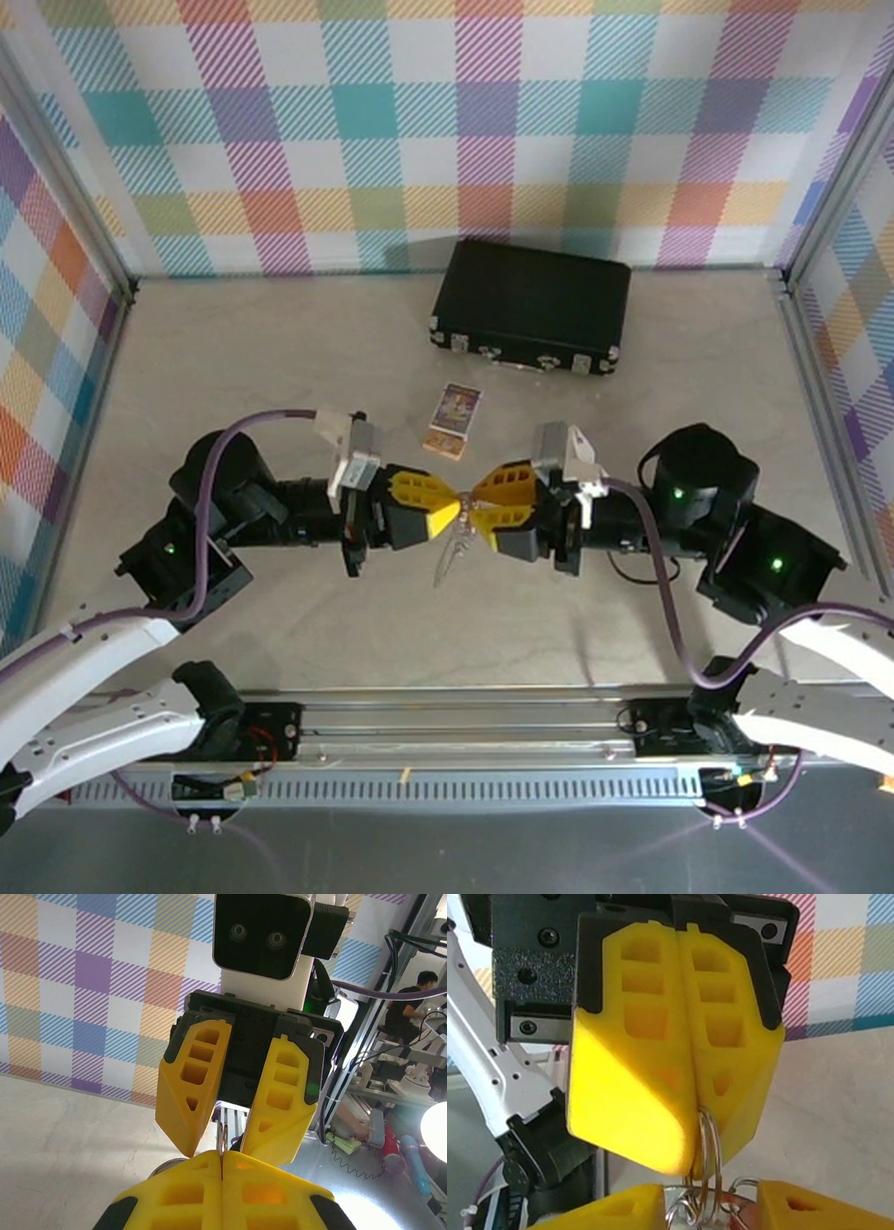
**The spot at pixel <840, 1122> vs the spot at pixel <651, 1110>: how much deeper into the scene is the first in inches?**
20.6 in.

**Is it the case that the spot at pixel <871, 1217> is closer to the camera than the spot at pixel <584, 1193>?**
Yes.

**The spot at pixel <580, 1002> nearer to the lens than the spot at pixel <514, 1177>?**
Yes.

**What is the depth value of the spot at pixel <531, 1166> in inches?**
17.7 in.

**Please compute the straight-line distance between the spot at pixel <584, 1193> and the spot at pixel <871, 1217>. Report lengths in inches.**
18.2 in.

